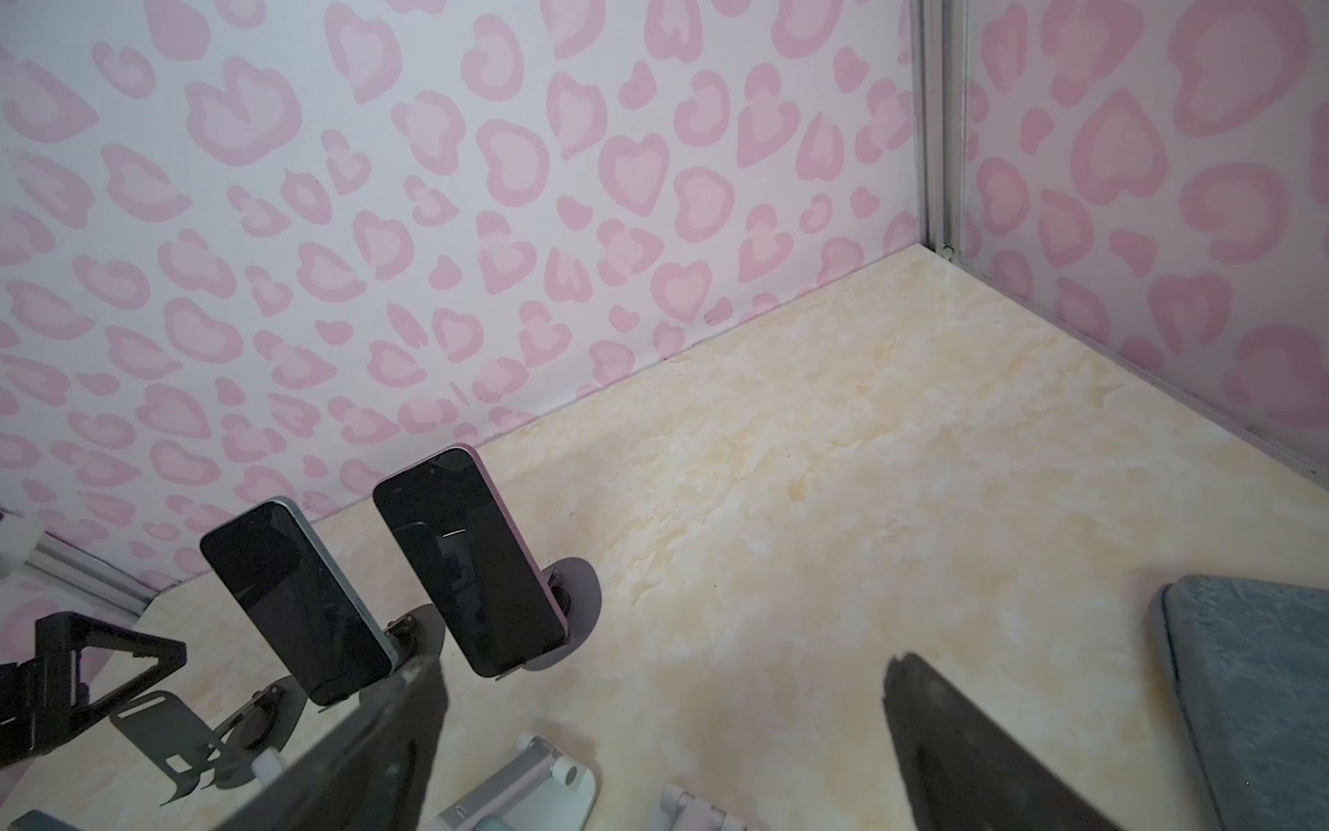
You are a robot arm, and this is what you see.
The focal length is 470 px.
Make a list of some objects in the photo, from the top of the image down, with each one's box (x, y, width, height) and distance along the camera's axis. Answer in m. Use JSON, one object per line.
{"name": "black smartphone", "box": [373, 445, 196, 232], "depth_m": 0.295}
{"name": "black smartphone", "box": [200, 497, 198, 209], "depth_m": 0.323}
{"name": "gray phone stand", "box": [521, 557, 81, 114], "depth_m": 0.385}
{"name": "gray phone stand", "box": [359, 604, 87, 102], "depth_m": 0.414}
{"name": "gray phone stand", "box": [109, 676, 198, 127], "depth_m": 0.341}
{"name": "white phone stand", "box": [421, 735, 176, 96], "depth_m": 0.269}

